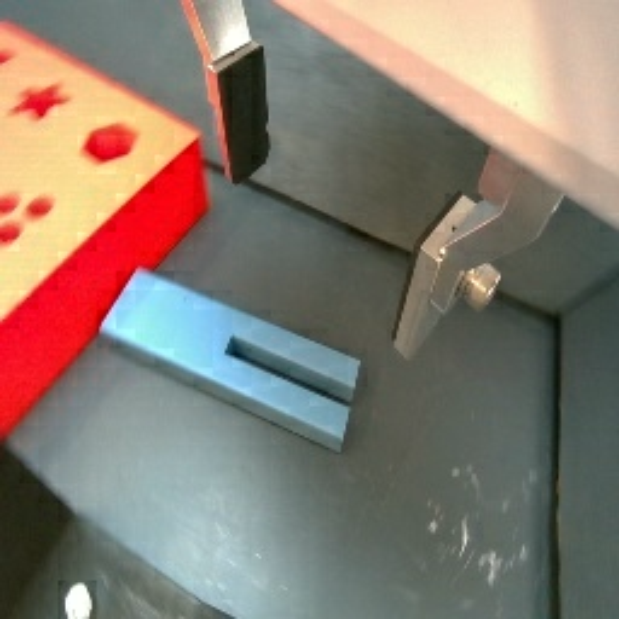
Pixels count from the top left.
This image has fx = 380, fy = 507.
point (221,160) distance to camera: 31 cm.
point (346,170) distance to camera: 28 cm.
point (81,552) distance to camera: 17 cm.
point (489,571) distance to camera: 18 cm.
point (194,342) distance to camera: 22 cm.
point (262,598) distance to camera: 17 cm.
